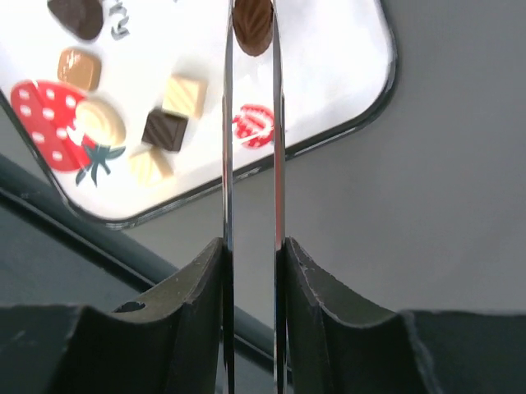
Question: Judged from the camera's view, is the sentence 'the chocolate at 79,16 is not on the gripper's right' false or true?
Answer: true

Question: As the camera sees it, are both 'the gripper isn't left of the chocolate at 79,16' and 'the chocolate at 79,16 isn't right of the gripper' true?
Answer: yes

